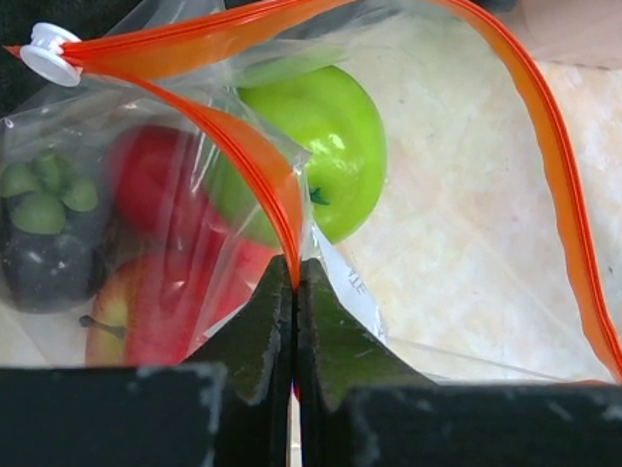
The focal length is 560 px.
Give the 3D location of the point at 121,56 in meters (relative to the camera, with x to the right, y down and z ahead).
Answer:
(-0.045, -0.042, 0.129)

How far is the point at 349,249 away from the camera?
0.366 metres

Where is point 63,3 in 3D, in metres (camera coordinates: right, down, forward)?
(-0.086, -0.079, 0.184)

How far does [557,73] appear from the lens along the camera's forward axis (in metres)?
0.484

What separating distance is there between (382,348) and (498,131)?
39.1cm

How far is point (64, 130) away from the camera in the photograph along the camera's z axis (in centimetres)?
23.1

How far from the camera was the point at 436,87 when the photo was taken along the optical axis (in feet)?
1.364

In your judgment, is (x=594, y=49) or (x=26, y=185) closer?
(x=26, y=185)

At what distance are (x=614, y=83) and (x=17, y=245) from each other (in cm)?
52.3

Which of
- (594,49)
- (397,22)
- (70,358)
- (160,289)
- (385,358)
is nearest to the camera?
(385,358)

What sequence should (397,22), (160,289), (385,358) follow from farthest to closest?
(397,22) → (160,289) → (385,358)

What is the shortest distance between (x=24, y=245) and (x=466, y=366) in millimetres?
301

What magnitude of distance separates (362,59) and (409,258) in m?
0.143

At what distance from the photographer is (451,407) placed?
0.033m

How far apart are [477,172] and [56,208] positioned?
0.307 metres

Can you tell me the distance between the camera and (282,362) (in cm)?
8.3

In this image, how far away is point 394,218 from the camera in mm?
386

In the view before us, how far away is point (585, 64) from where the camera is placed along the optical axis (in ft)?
1.629

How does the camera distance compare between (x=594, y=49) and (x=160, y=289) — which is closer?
(x=160, y=289)

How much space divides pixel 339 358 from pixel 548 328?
408mm

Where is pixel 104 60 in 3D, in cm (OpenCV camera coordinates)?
(-4.9, -4.1, 12.9)

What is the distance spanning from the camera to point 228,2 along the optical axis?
25.7cm

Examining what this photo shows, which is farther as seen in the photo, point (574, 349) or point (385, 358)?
point (574, 349)
